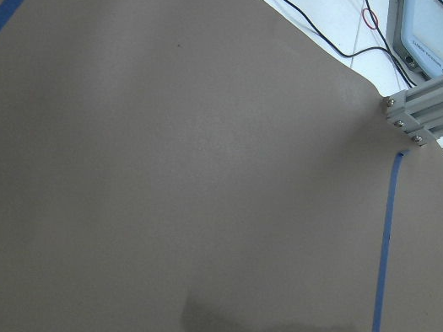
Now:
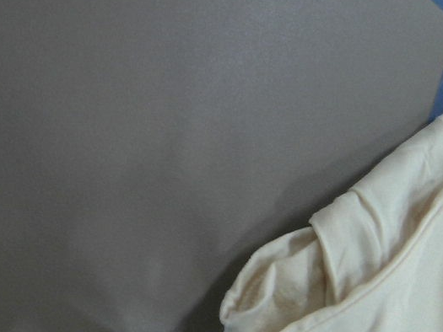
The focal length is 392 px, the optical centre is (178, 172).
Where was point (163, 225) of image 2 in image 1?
out of view
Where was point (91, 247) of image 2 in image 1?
out of view
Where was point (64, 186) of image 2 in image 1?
out of view
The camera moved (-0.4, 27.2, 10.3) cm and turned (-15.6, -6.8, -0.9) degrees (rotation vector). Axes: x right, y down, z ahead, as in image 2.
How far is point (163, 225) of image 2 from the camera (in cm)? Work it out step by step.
In image 1: out of view, so can't triangulate
Depth ≈ 17.0 cm
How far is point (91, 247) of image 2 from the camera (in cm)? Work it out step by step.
In image 1: out of view, so can't triangulate
Depth ≈ 15.7 cm
